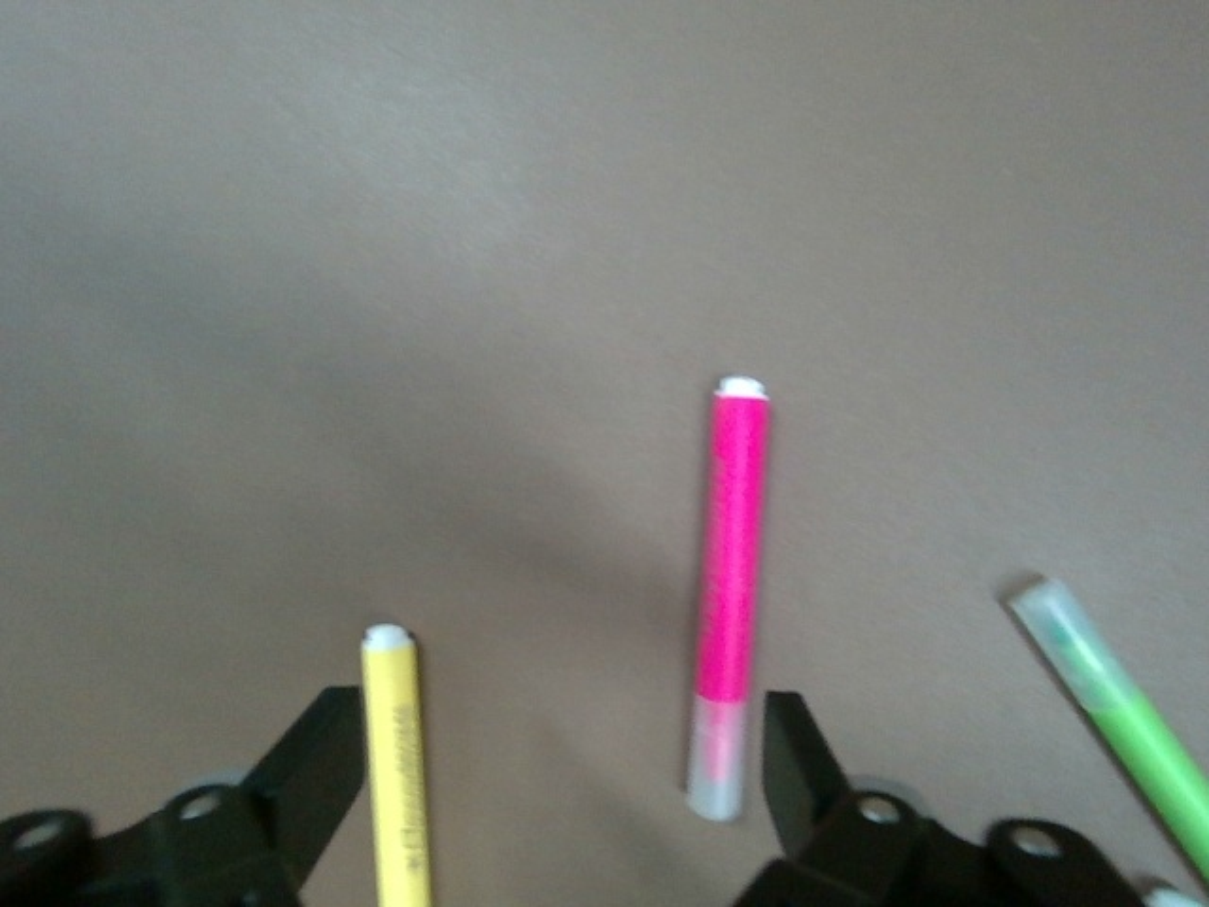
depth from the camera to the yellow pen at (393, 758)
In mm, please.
Approximately 232 mm.

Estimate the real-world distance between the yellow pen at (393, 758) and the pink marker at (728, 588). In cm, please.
My estimate is 11.9 cm.

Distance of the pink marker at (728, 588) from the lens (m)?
About 0.218 m from the camera.

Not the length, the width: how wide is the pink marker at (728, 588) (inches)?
Maybe 0.6 in.

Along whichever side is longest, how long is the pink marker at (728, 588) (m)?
It's 0.134 m long.

